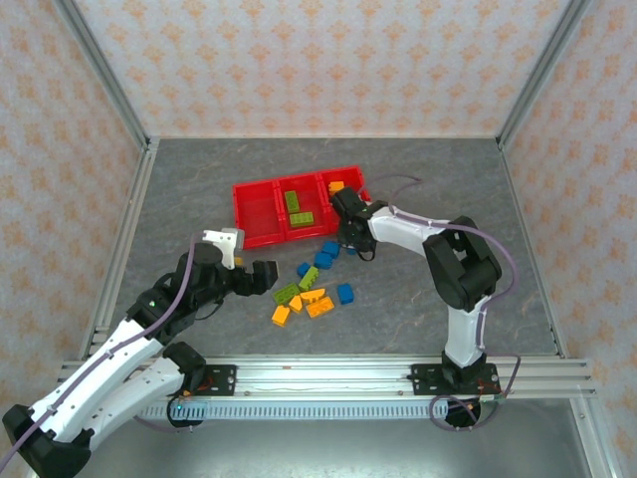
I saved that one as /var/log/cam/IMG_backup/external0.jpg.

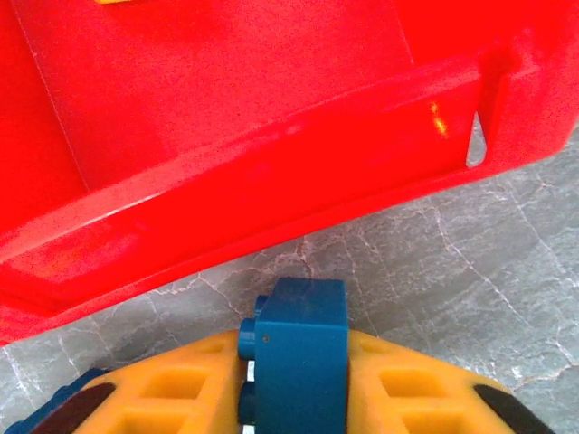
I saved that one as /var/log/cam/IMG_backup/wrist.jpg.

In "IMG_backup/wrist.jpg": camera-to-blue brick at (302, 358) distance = 0.074m
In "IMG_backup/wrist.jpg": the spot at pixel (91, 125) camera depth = 0.103m
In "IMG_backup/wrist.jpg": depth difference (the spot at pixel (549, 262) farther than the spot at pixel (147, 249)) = 0.030m
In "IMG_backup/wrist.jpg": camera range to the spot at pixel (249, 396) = 0.078m
